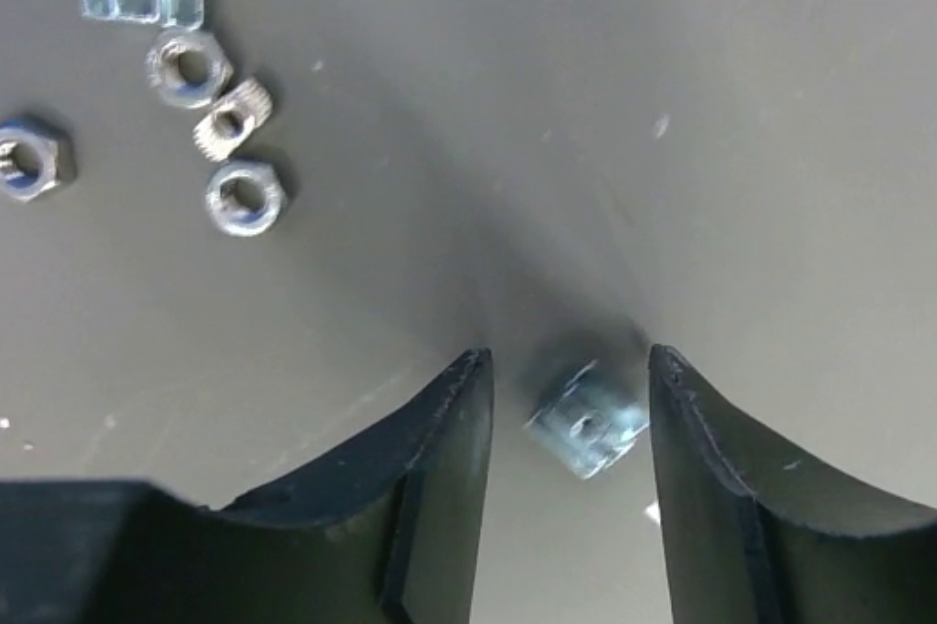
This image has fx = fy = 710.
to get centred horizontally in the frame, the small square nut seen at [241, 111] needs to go right.
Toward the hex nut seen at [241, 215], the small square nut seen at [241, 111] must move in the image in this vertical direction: down.
